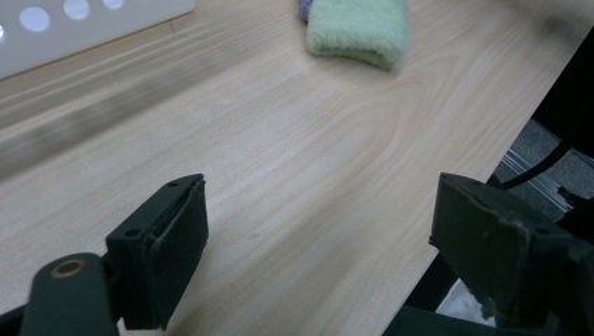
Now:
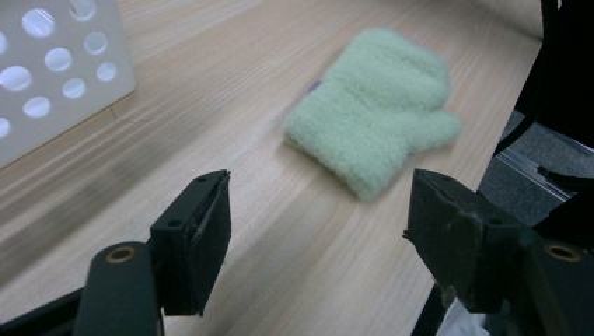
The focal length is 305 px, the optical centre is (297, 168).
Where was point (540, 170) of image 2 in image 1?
[560, 190]
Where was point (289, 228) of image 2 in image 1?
[328, 149]
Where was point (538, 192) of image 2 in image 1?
[556, 213]
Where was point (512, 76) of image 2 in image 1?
[554, 57]
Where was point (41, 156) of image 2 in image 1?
[106, 51]
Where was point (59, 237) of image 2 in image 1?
[118, 118]
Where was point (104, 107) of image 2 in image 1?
[165, 18]
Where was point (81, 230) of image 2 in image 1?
[138, 116]
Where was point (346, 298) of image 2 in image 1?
[378, 217]
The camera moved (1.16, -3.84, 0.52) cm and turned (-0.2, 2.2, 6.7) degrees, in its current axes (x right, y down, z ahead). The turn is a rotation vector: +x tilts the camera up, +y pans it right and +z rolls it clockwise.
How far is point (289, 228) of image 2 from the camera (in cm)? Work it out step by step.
Same point in image 1: (328, 149)
Lens distortion: small
Without the rotation = (328, 149) rotated by (0.2, -2.2, -6.7) degrees = (314, 145)
Shift in y = 145 - 228 = -83 px
Pixels from centre = 145 - 168 = -23 px
Depth = (focal length * move down - pixels from centre * move ahead) / shift = (305 * (-3.84) - (-23) * 0.52) / (-83) = (-1171.2 - (-11.96)) / (-83) = -1159.24 / (-83) = 14.0 cm
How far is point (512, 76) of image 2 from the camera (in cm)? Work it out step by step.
Same point in image 1: (554, 57)
Lens distortion: small
Without the rotation = (554, 57) rotated by (0.2, -2.2, -6.7) degrees = (521, 31)
Shift in y = 31 - 76 = -45 px
Pixels from centre = 31 - 168 = -137 px
Depth = (focal length * move down - pixels from centre * move ahead) / shift = (305 * (-3.84) - (-137) * 0.52) / (-45) = (-1171.2 - (-71.24)) / (-45) = -1099.96 / (-45) = 24.4 cm
